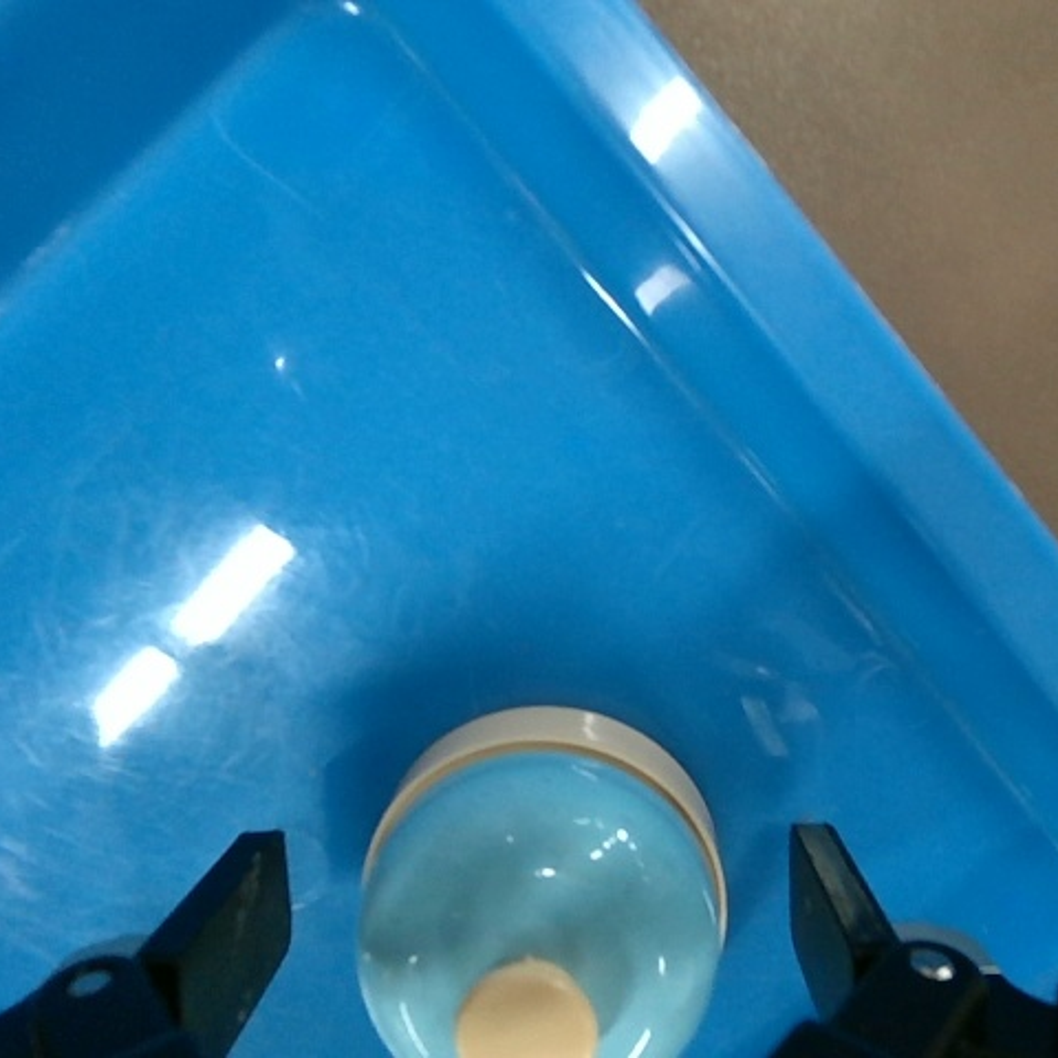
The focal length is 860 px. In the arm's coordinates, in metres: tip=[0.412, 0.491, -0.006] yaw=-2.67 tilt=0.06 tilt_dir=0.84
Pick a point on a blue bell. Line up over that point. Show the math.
Blue bell: at (541, 882)
Where the gripper would land: (539, 842)
Offset right in the image: about 0.005 m
Offset up in the image: about 0.013 m (measured in the arm's xy plane; from this camera angle, the point appears below the landing spot)
Image right, in the arm's axes = (cos(yaw), sin(yaw)) = (cos(-2.67), sin(-2.67)) = (-0.891, -0.454)
Image up, in the arm's axes = (-sin(yaw), cos(yaw)) = (0.454, -0.891)
Move = offset right * image right + offset up * image up = 0.005 * (-0.891, -0.454) + 0.013 * (0.454, -0.891) = (0.001, -0.014) m
Goal = tip + move = (0.412, 0.491) + (0.001, -0.014) = (0.413, 0.477) m
Distance to move = sqrt(0.001^2 + (-0.014)^2) = 0.014 m
Lined up already (within 0.02 m)? 0.014 < 0.02, so yes
